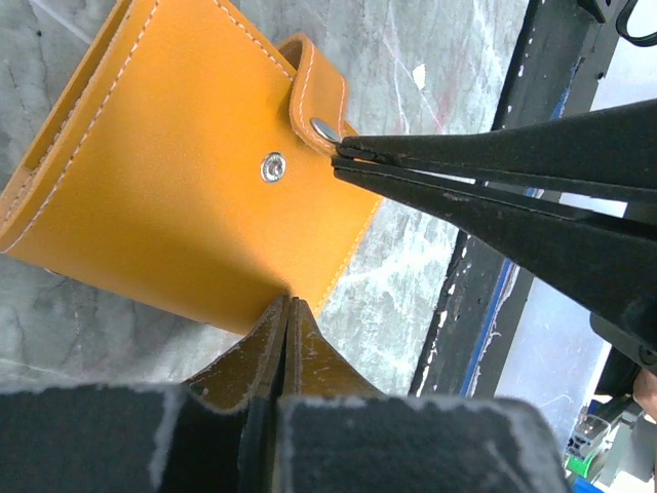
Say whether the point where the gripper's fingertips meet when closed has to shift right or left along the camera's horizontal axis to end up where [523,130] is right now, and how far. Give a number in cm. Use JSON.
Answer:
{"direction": "right", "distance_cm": 4.9}

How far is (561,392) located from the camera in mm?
525

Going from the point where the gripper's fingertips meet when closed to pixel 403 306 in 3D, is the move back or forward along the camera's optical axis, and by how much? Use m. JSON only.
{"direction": "forward", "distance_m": 0.083}

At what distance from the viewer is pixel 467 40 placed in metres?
0.204

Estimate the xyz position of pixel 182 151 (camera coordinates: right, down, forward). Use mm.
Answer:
(-35, -23, 104)

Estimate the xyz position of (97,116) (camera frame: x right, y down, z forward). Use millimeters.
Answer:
(-47, -26, 88)

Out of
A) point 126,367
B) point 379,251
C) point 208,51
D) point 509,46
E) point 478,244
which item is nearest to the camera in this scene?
point 208,51

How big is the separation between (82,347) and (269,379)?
0.072m

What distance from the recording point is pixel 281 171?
0.127 metres

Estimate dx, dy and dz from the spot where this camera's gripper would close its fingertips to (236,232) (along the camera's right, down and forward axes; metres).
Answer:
(-0.013, -0.022, -0.025)

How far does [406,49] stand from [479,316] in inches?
7.31

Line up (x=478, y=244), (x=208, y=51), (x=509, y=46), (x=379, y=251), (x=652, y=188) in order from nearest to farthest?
(x=652, y=188) < (x=208, y=51) < (x=379, y=251) < (x=509, y=46) < (x=478, y=244)

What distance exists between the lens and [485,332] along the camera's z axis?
0.307m

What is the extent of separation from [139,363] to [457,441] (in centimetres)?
12.3

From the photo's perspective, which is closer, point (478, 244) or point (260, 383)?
point (260, 383)

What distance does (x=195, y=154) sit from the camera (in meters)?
0.107

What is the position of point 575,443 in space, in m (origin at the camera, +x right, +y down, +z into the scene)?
(0.367, 0.293, 0.668)

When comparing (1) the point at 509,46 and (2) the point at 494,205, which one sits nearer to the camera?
(2) the point at 494,205

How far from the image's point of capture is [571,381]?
0.549 m

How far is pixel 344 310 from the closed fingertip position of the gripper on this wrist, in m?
0.053

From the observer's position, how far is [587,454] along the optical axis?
0.669m

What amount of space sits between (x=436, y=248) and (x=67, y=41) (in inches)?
7.42

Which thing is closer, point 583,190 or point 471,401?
point 471,401

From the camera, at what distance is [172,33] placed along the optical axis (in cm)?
9.4

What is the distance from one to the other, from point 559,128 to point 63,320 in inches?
4.83

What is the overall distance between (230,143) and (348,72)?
0.220 feet

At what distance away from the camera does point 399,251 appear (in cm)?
21.4
